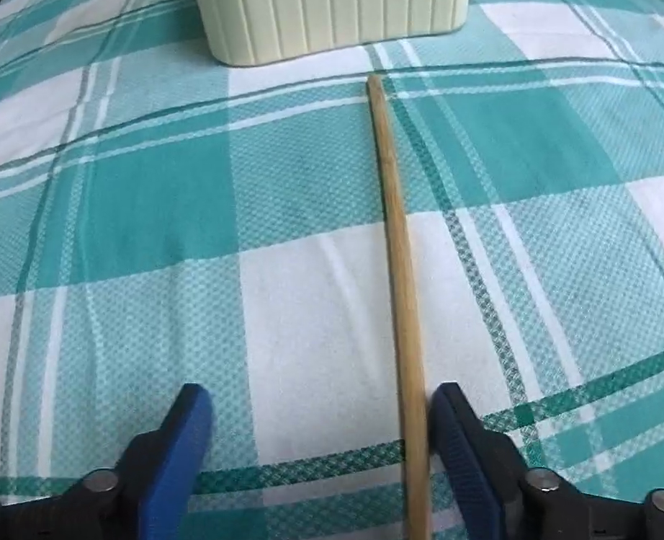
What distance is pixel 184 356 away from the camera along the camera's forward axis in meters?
0.135

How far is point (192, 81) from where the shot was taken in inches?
8.65

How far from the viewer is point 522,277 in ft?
0.471

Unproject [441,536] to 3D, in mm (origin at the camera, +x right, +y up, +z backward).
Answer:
(30, -71, -101)

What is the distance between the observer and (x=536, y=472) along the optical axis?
7.5cm

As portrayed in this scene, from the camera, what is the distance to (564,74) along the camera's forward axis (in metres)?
0.210

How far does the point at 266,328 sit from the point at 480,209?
90 millimetres

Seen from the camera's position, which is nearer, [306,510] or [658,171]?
[306,510]

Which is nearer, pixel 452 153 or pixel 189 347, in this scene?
pixel 189 347

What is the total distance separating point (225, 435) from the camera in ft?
0.396

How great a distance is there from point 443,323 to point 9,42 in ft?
1.540

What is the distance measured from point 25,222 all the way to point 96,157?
4.8 centimetres

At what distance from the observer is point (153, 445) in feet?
0.279

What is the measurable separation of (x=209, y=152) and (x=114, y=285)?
0.238 feet

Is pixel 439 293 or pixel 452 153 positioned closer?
pixel 439 293

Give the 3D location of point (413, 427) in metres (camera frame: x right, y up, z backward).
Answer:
(0.023, -0.043, -0.116)

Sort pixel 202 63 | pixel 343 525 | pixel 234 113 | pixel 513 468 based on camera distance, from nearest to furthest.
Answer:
pixel 513 468 < pixel 343 525 < pixel 234 113 < pixel 202 63

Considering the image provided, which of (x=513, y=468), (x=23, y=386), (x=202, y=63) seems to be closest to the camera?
(x=513, y=468)

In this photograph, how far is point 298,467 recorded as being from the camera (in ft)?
0.379

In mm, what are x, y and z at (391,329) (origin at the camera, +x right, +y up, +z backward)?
(18, -18, -136)

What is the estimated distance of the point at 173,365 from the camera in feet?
0.438
